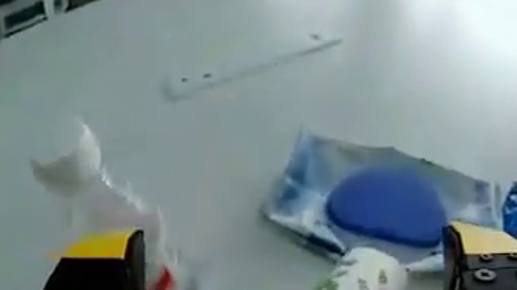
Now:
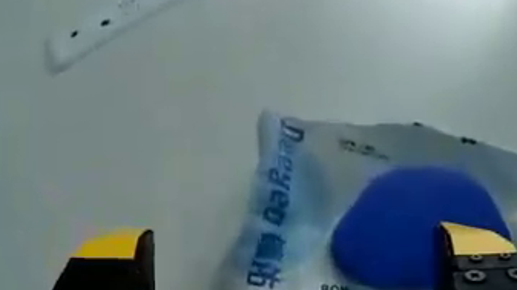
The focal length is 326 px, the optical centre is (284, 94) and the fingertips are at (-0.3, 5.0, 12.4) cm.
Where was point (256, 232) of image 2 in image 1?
[285, 184]
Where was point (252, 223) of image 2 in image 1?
[284, 179]
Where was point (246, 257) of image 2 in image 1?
[278, 196]
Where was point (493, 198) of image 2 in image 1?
[440, 197]
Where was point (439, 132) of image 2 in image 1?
[406, 154]
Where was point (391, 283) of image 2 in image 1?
[357, 229]
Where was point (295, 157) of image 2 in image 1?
[313, 153]
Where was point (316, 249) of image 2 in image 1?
[317, 202]
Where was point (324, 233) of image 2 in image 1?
[323, 196]
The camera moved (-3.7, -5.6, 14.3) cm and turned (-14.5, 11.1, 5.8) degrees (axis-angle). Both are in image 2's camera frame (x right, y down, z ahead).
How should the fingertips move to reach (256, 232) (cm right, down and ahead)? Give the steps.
Same point in image 1: (285, 184)
Lens distortion: small
Corrected for the turn = (285, 184) rotated by (14.5, -11.1, -5.8) degrees = (227, 103)
Parallax in y = 103 − 232 = -129 px
Pixels from centre = 103 − 94 = 9 px
Depth = (focal length × move down − pixels from centre × move ahead) ÷ parallax = (326 × (-5.6) − 9 × 14.3) ÷ (-129) = (-1825.6 − 128.7) ÷ (-129) = -1954.3 ÷ (-129) = 15.1 cm
Right of the camera ≈ -1.4 cm
Down from the camera ≈ 6.9 cm
From the fingertips = (right, down, depth) − fingertips = (-1.4, 6.9, 15.1) − (-0.3, 5.0, 12.4) = (-1.1, 1.9, 2.7) cm
Would the fingertips close on that exact spot? no
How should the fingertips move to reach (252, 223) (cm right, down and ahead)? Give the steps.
Same point in image 1: (284, 179)
Lens distortion: small
Corrected for the turn = (284, 179) rotated by (14.5, -11.1, -5.8) degrees = (225, 98)
Parallax in y = 98 − 223 = -125 px
Pixels from centre = 98 − 94 = 4 px
Depth = (focal length × move down − pixels from centre × move ahead) ÷ parallax = (326 × (-5.6) − 4 × 14.3) ÷ (-125) = (-1825.6 − 57.2) ÷ (-125) = -1882.8 ÷ (-125) = 15.1 cm
Right of the camera ≈ -1.6 cm
Down from the camera ≈ 6.3 cm
From the fingertips = (right, down, depth) − fingertips = (-1.6, 6.3, 15.1) − (-0.3, 5.0, 12.4) = (-1.3, 1.3, 2.7) cm
Would the fingertips close on that exact spot? no
